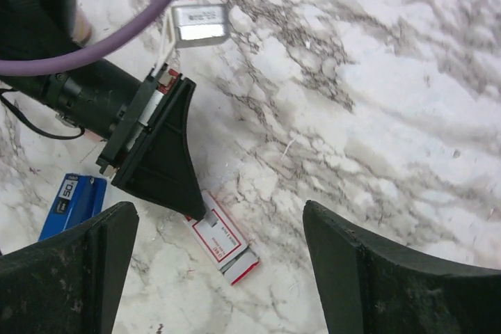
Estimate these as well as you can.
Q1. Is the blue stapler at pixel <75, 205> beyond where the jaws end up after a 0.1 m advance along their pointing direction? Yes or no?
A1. no

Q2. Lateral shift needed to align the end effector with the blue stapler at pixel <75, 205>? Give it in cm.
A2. left 13.8 cm

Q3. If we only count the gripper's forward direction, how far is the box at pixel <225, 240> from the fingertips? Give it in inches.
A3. 1.8 in

